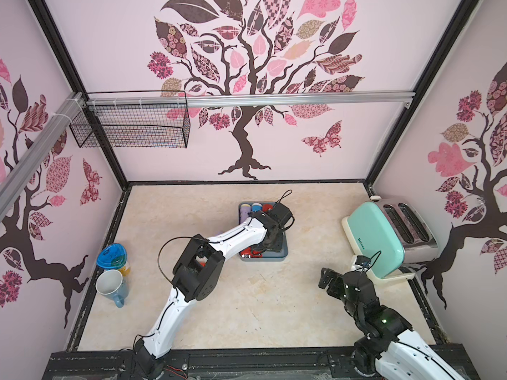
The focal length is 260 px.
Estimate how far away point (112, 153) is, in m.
1.11
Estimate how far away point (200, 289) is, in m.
0.56
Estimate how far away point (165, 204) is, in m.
1.17
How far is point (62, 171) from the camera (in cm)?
84.4
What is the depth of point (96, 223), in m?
1.03
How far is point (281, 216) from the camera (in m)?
0.78
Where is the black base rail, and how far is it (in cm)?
(334, 365), 74.5 cm
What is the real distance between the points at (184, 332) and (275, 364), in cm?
29.3
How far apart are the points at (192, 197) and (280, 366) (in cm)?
74.6
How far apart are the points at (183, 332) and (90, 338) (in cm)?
29.1
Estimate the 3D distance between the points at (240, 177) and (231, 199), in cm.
14.7
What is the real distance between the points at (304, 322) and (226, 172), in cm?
72.8
